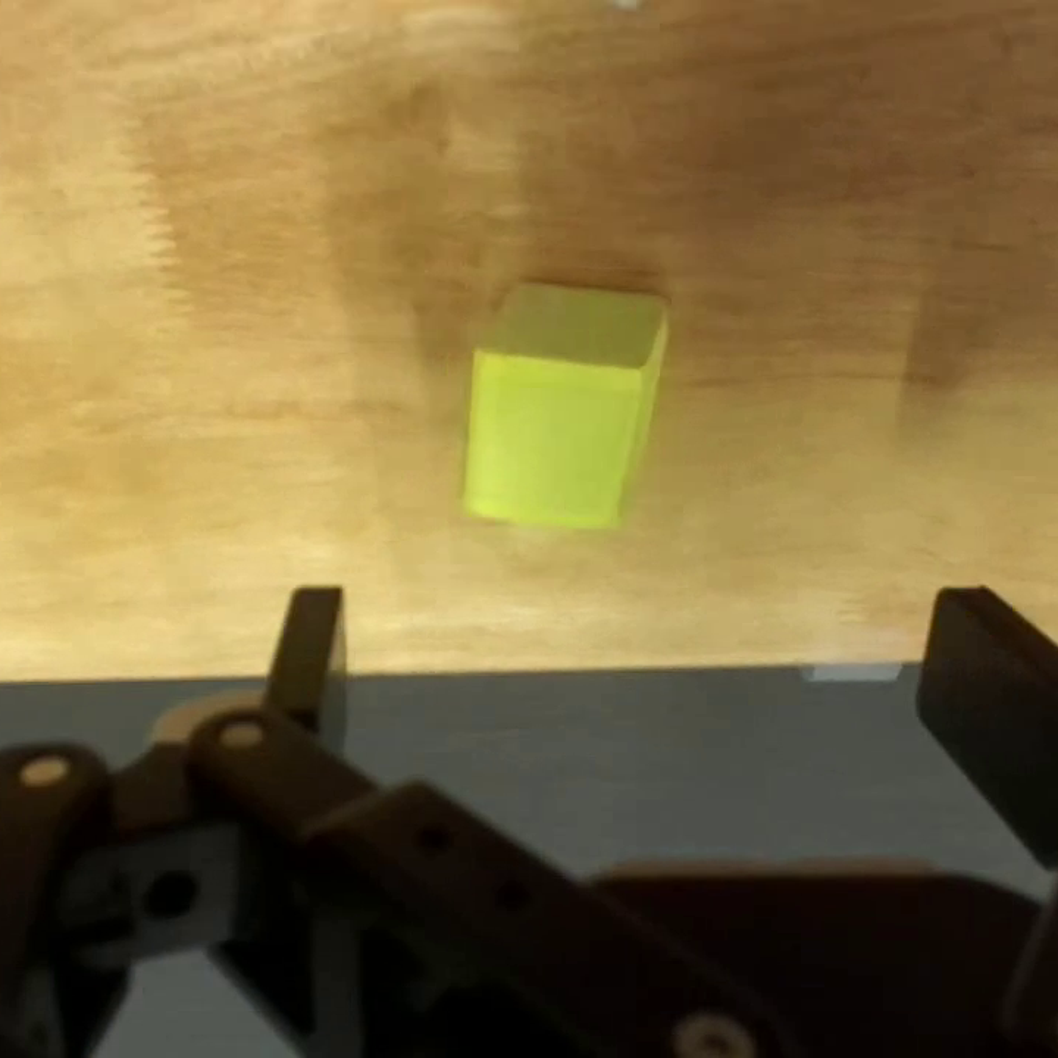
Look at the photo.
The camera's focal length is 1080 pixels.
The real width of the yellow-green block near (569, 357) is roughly 0.030 meters.
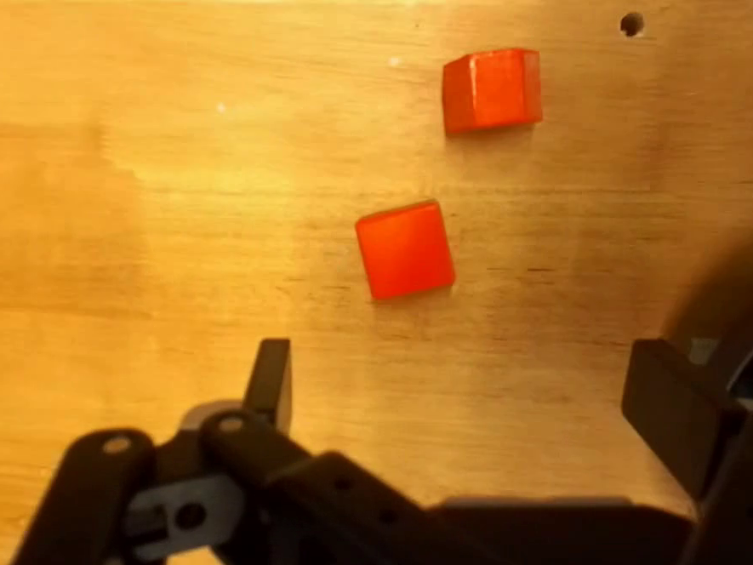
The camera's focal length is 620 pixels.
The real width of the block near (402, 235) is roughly 0.037 meters.
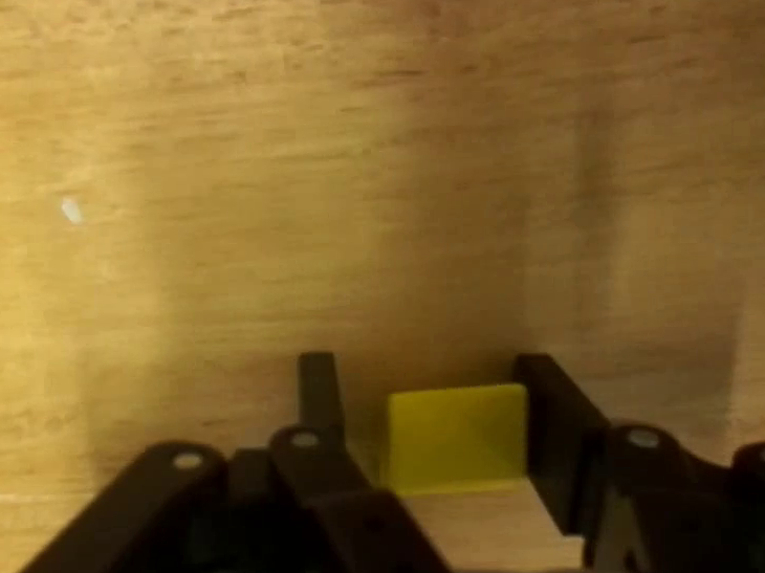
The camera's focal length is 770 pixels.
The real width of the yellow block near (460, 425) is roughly 0.027 meters.
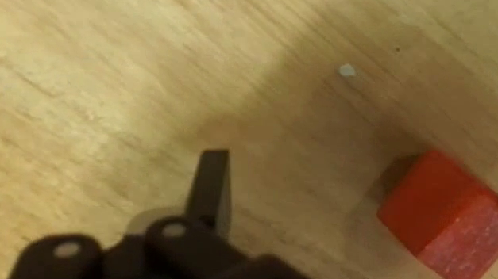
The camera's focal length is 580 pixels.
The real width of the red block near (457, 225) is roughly 0.034 meters.
